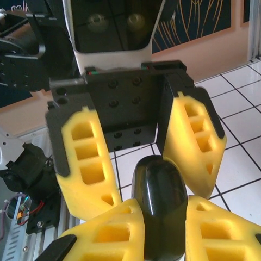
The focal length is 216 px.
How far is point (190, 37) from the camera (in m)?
0.71
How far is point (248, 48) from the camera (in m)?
0.79
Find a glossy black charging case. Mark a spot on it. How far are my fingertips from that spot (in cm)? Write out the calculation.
Where the fingertips would meet: pixel (164, 212), depth ≈ 9.3 cm
Glossy black charging case: pixel (159, 201), depth ≈ 8.0 cm
Ahead = object depth − fingertip depth = 8.0 − 9.3 = -1.3 cm
Right of the fingertips ≈ -0.2 cm
Down from the fingertips ≈ -0.9 cm
Straight-line distance = √(ahead² + right² + down²) = √((-1.3)² + (-0.2)² + (-0.9)²) = 1.6 cm
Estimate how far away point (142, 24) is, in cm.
10.5
